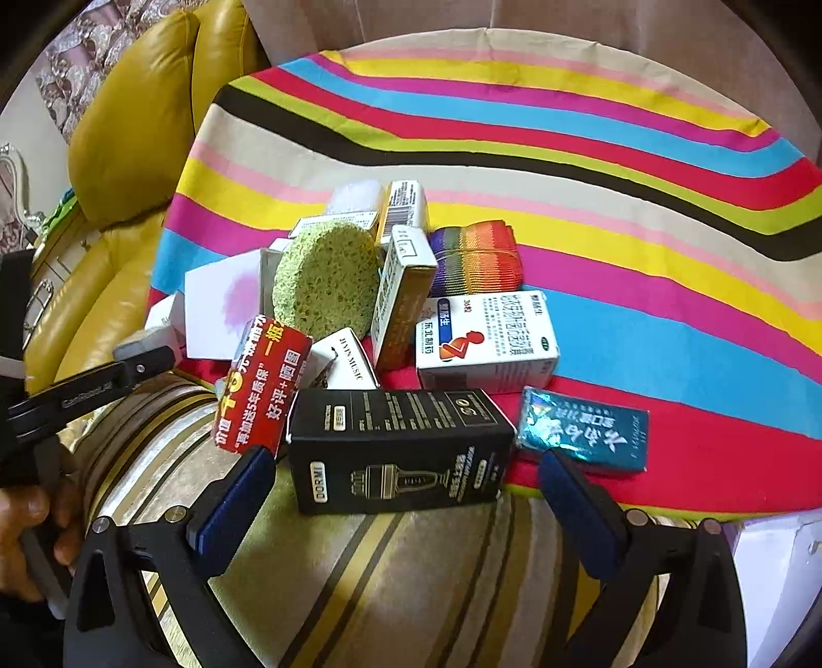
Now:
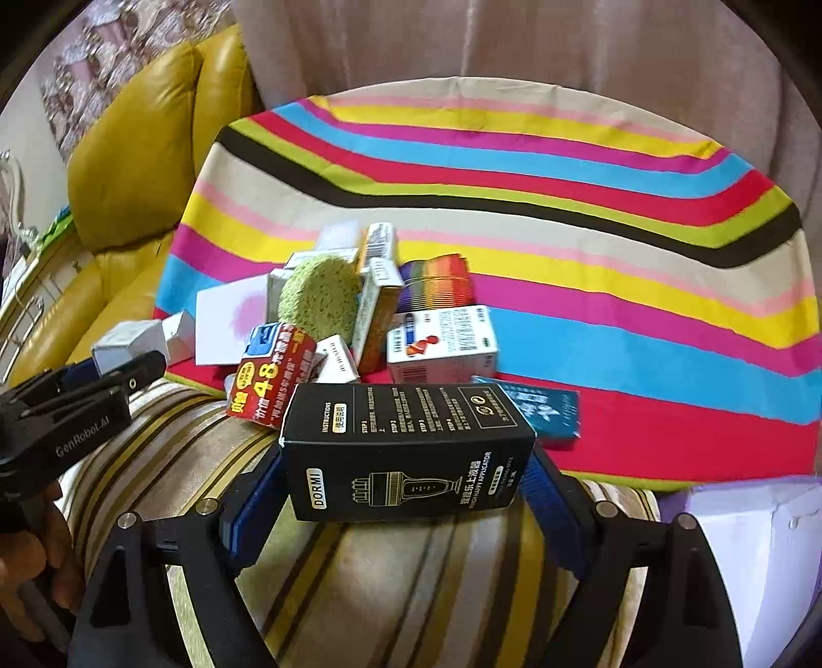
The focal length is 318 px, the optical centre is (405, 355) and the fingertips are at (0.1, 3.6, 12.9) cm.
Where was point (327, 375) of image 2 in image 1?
[338, 379]
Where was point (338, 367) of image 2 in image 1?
[351, 370]
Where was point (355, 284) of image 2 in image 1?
[374, 257]
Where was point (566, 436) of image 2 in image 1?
[632, 469]
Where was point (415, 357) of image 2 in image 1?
[452, 361]
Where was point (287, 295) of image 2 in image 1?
[282, 277]
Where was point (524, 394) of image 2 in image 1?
[589, 416]
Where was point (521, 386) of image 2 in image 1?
[584, 403]
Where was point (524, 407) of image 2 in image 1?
[588, 432]
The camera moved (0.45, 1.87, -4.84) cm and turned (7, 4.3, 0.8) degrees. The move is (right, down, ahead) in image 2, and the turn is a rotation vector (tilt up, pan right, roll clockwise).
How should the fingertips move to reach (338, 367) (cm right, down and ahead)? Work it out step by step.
In image 1: (351, 370)
Lens distortion: small
Corrected for the turn = (351, 370) rotated by (-7, -4.3, -0.8) degrees = (326, 411)
Disparity in y = 411 − 367 = 44 px
Pixels from centre = 411 − 355 = 56 px
Depth = (focal length × move down − pixels from centre × move ahead) / disparity = (318 × 1.87 − 56 × (-4.84)) / 44 = (594.66 − (-271.04)) / 44 = 865.7 / 44 = 19.7 cm
Right of the camera = (x − centre x) × depth / focal length = (338 − 405) × 19.7 / 318 = -4.2 cm
Down from the camera = (y − centre y) × depth / focal length = (367 − 355) × 19.7 / 318 = 0.7 cm
Offset = (right, down, depth) − fingertips = (-4.2, 0.7, 19.7) − (0.1, 3.6, 12.9) = (-4.3, -2.9, 6.8) cm
Would closing now pinch that exact spot? no
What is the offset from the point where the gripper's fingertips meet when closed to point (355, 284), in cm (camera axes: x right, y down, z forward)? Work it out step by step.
In image 1: (374, 257)
Lens distortion: small
Corrected for the turn = (374, 257) rotated by (-7, -4.3, -0.8) degrees = (350, 298)
Disparity in y = 298 − 284 = 14 px
Pixels from centre = 298 − 355 = -57 px
Depth = (focal length × move down − pixels from centre × move ahead) / disparity = (318 × 1.87 − (-57) × (-4.84)) / 14 = (594.66 − 275.88) / 14 = 318.78 / 14 = 22.8 cm
Right of the camera ≈ -3.7 cm
Down from the camera ≈ -5.2 cm
Offset = (right, down, depth) − fingertips = (-3.7, -5.2, 22.8) − (0.1, 3.6, 12.9) = (-3.8, -8.8, 9.9) cm
Would closing now pinch that exact spot? no
